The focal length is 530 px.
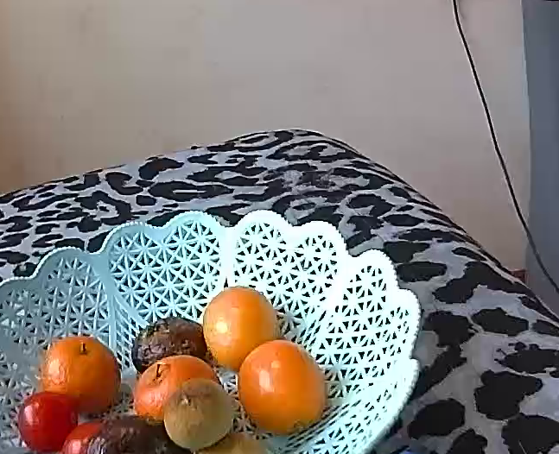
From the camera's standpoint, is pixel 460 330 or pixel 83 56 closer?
pixel 460 330

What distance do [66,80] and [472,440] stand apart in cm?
123.3

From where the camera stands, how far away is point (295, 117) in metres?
1.279

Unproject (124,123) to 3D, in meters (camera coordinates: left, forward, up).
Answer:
(0.367, 1.244, 0.259)

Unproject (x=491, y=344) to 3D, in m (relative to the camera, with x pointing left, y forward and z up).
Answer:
(-0.112, 0.257, -0.057)

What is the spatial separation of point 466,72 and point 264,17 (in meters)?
0.521

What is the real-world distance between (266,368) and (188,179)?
1.090 feet

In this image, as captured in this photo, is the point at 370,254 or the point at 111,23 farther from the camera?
the point at 111,23

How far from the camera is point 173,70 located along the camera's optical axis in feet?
3.972

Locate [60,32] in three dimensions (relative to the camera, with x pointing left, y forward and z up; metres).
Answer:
(0.501, 1.143, 0.487)

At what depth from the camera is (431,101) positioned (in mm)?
1289

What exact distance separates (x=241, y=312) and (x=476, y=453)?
0.128m

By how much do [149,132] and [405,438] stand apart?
45.38 inches

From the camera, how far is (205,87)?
123.2 cm

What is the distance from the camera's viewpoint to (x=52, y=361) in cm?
23.0

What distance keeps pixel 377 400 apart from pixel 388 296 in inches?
2.05

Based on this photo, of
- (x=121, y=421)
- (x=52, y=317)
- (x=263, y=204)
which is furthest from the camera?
(x=263, y=204)

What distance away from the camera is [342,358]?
0.241m

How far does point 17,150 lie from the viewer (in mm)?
1235

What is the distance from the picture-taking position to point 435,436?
211 mm

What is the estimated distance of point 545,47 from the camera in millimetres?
1170

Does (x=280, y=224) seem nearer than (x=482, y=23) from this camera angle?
Yes

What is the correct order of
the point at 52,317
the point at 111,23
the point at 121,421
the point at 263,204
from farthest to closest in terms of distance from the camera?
the point at 111,23
the point at 263,204
the point at 52,317
the point at 121,421
